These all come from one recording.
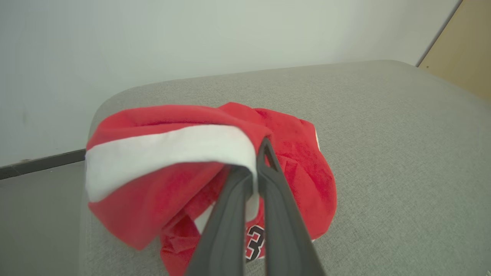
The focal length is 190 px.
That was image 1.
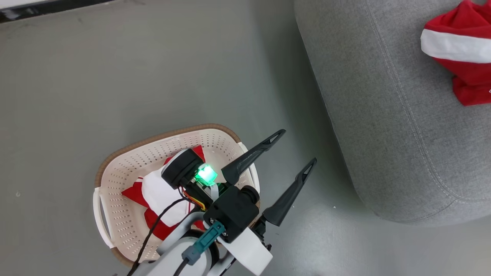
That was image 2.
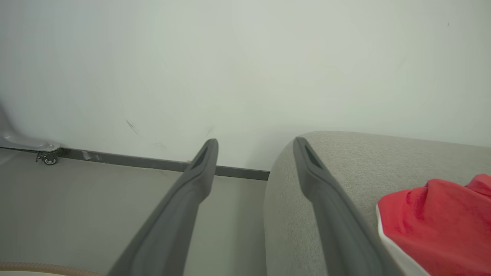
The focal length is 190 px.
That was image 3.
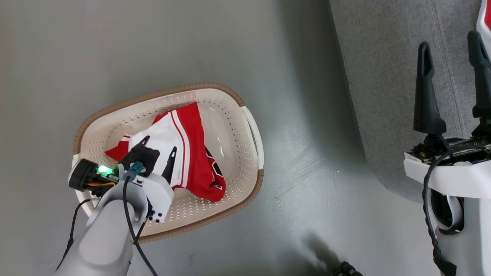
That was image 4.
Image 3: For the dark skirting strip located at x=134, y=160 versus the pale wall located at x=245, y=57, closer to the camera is the pale wall.
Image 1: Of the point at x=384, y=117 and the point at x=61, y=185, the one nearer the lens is the point at x=384, y=117.
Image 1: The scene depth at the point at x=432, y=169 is 26.9 cm.
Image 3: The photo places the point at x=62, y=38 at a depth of 50.5 cm.
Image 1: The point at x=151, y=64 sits 51.5 cm from the camera.
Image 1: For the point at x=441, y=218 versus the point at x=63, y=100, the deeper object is the point at x=63, y=100.
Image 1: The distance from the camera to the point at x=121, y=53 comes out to 46.7 cm.
